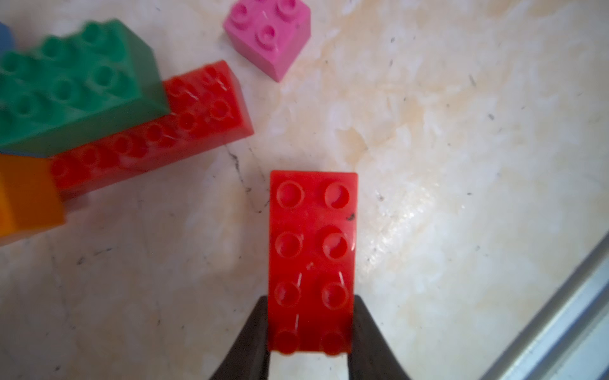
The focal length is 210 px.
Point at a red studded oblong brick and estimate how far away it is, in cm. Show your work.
Pixel: (314, 198)
Edge pixels: (269, 261), (354, 264)
Size in pixels = √((354 − 269)² + (264 − 261)²) = 85 px
Physical size ≈ 3.1 cm
Depth = focal length × physical size / size in pixels = 210 × 3.1 / 85 = 7.7 cm
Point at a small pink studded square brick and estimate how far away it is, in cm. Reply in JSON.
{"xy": [267, 27], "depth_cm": 9.9}
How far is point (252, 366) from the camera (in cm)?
6.5
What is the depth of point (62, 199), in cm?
11.4
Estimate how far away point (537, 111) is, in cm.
12.0
